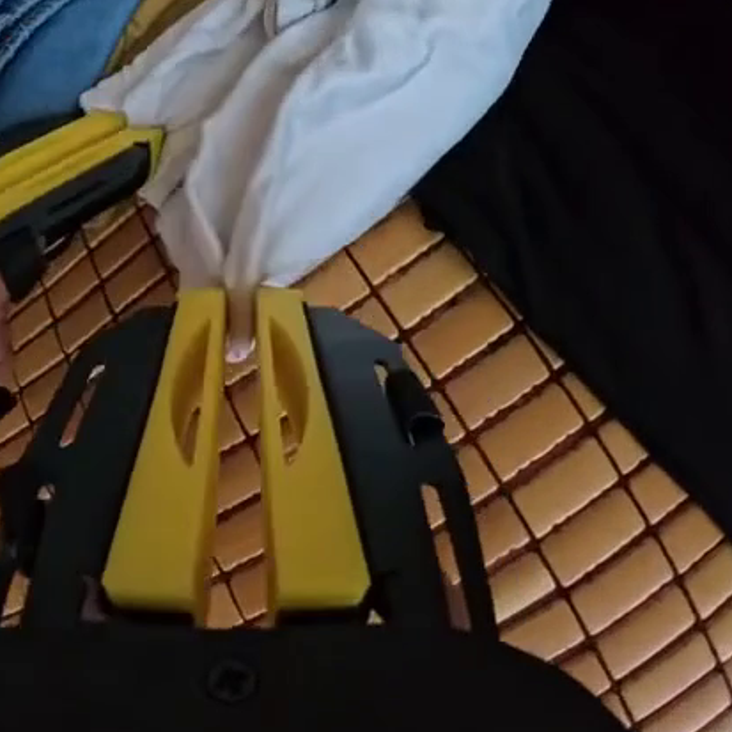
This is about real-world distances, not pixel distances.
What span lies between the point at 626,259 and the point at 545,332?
0.125 feet

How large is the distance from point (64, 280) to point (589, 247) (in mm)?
249

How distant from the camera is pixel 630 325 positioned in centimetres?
16.2

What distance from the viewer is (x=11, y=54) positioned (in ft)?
0.575

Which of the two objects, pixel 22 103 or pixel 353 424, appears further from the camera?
pixel 22 103

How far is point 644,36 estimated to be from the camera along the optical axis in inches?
5.60

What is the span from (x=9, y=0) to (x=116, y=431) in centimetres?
27.9

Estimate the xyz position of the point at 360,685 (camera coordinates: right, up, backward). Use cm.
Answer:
(0.1, -3.5, -5.1)

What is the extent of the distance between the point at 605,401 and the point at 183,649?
0.537 feet

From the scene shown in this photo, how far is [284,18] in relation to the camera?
14.4 cm

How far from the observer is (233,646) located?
1.99 inches

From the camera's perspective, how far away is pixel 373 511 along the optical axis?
74mm

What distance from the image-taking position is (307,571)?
2.58 inches

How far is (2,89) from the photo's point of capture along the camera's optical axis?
0.613 feet

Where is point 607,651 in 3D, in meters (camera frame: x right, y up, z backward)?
(0.094, -0.105, -0.164)

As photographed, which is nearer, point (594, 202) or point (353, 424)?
point (353, 424)

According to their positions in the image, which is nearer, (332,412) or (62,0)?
(332,412)

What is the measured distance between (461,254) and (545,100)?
6.7cm

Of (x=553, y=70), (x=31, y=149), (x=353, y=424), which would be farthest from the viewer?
(x=553, y=70)

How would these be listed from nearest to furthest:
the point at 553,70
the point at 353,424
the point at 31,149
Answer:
the point at 353,424 → the point at 31,149 → the point at 553,70

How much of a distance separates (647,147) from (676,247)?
0.034m

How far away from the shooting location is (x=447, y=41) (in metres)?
0.141

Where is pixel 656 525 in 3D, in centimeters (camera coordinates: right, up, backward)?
(10.8, -5.9, -16.7)
